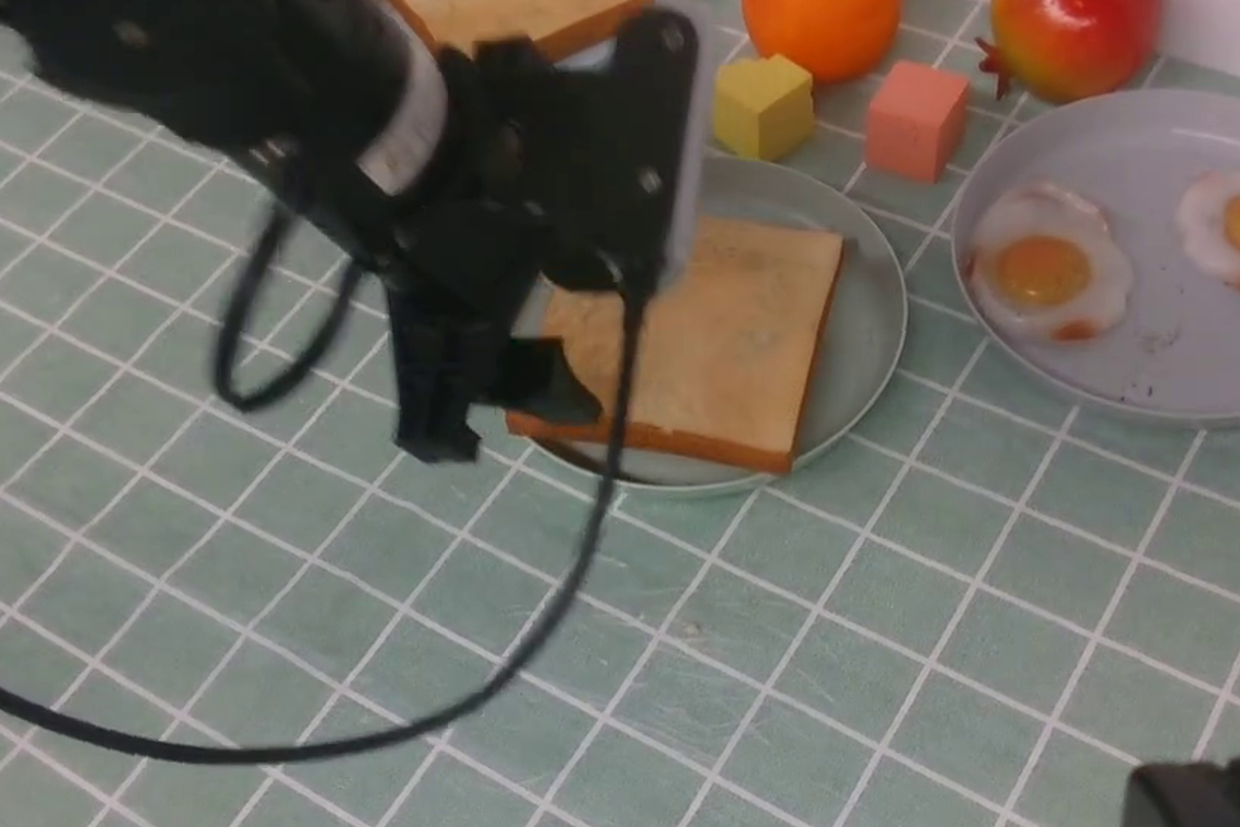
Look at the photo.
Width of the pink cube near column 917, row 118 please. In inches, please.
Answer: 1.9 inches
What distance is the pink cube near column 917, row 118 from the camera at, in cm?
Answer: 62.2 centimeters
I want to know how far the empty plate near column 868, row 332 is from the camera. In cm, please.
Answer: 59.4 centimeters
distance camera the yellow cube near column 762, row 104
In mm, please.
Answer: 628 millimeters
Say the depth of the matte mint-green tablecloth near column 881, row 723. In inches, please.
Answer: 19.8 inches
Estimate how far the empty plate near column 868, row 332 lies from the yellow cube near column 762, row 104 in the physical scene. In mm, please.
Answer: 123 millimeters
